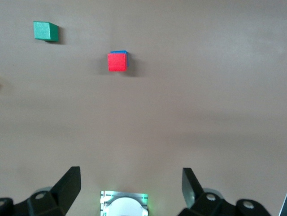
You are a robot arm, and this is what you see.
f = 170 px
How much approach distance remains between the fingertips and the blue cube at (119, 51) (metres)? approximately 0.397 m
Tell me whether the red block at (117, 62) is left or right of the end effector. left
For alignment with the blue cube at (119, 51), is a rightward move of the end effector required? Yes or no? no
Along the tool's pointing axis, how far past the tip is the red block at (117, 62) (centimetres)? approximately 35.7 cm
